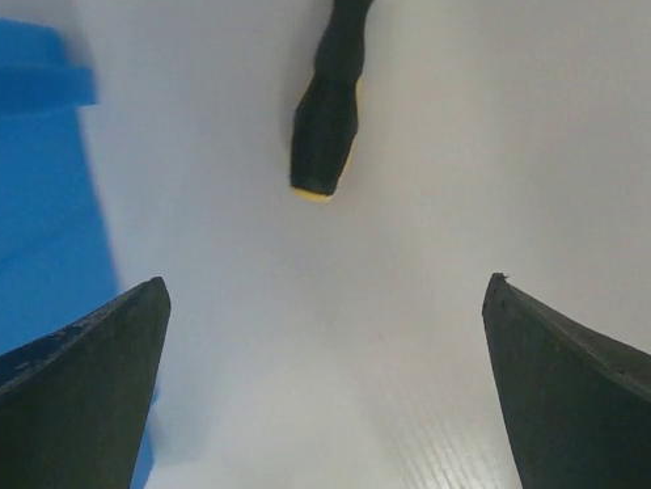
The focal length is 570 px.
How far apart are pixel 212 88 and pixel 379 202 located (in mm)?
82

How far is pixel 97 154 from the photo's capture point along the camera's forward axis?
234 millimetres

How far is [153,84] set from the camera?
0.23m

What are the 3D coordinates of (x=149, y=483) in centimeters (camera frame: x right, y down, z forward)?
(-8.9, 12.1, 29.0)

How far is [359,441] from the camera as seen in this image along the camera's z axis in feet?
0.90

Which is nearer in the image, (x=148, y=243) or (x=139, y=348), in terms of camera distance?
(x=139, y=348)

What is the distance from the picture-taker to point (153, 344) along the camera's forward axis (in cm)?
13.9

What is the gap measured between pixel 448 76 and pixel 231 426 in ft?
0.62

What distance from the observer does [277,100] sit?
225 millimetres

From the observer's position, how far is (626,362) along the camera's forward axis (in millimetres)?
92

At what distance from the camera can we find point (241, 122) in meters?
0.23

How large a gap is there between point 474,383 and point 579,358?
6.97 inches

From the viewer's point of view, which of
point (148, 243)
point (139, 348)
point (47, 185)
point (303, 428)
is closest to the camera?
point (139, 348)

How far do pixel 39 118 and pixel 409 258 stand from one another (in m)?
0.15

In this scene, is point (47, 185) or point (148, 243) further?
point (148, 243)

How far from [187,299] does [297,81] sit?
0.11m

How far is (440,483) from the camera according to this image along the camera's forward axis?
0.921ft

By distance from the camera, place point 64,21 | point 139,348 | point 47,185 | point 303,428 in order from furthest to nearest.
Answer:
point 303,428 → point 64,21 → point 47,185 → point 139,348

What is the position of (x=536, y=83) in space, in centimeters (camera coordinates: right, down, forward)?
(8.3, -6.3, 21.8)

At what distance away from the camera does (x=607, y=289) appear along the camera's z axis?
24.4 cm

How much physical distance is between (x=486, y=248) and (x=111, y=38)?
175 millimetres

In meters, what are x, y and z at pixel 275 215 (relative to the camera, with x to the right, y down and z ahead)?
(-0.021, -0.012, 0.241)
